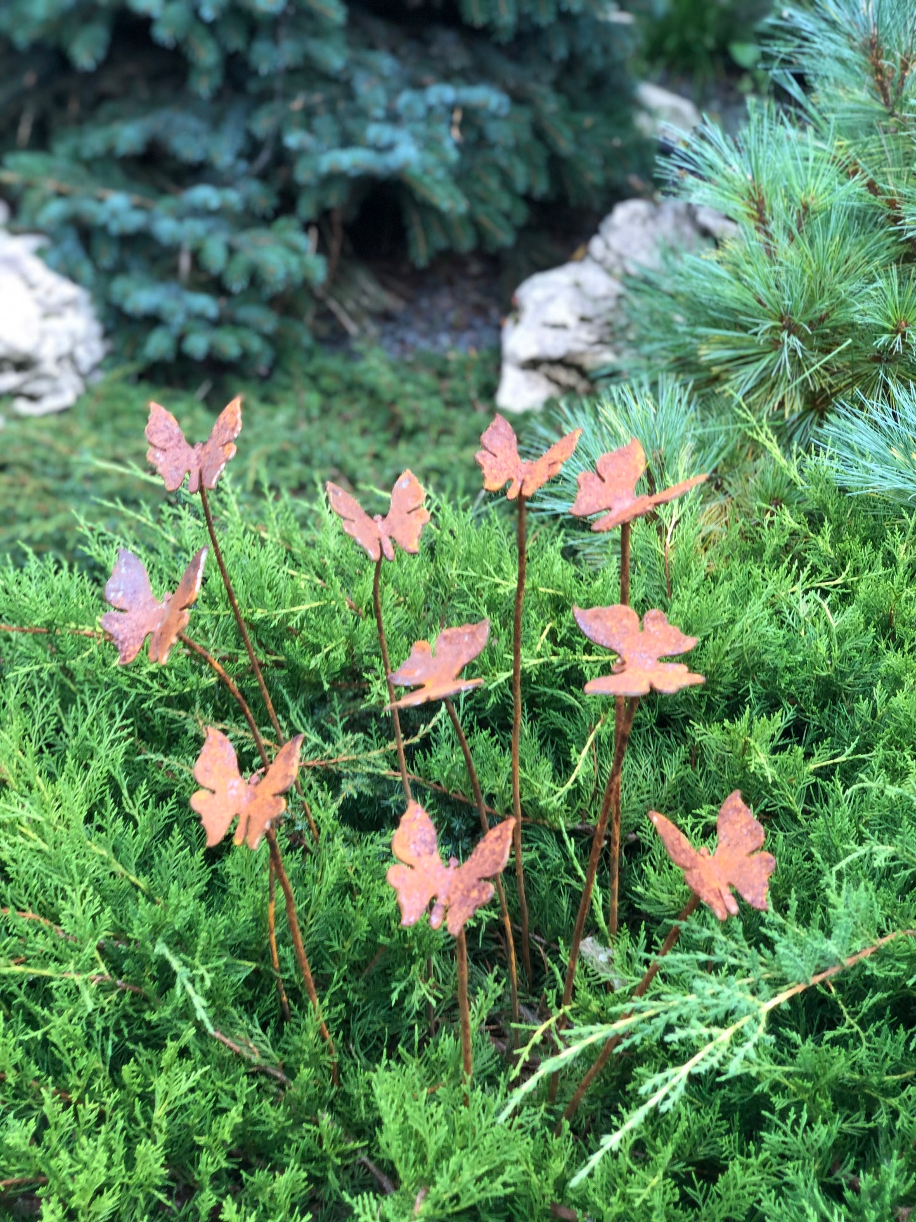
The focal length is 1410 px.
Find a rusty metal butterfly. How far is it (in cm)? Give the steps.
Position in the image: (620, 489)
Edges: (573, 503), (706, 475)
Apparent size = sqrt((706 - 573)^2 + (503 - 475)^2) = 136 px
Physical size: about 9.0 cm
Depth = focal length * physical size / apparent size = 1410 * 9.0 / 136 = 93.3 cm
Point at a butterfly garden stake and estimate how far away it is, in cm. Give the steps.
Position in the image: (204, 479)
Edges: (160, 406), (287, 1017)
Apparent size = sqrt((287 - 160)^2 + (1017 - 406)^2) = 624 px
Physical size: about 43.8 cm
Depth = focal length * physical size / apparent size = 1410 * 43.8 / 624 = 99.0 cm
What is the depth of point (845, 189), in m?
1.491
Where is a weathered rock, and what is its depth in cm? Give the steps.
Position in the image: (589, 300)
Edges: (496, 402), (682, 204)
Apparent size = sqrt((682 - 496)^2 + (402 - 204)^2) = 272 px
Physical size: about 44.8 cm
Depth = focal length * physical size / apparent size = 1410 * 44.8 / 272 = 232.2 cm
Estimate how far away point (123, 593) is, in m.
0.975
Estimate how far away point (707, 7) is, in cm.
311.4
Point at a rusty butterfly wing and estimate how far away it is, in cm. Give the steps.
Position in the image: (743, 852)
Edges: (729, 793), (759, 910)
Apparent size = sqrt((759 - 729)^2 + (910 - 793)^2) = 121 px
Physical size: about 7.7 cm
Depth = focal length * physical size / apparent size = 1410 * 7.7 / 121 = 89.7 cm
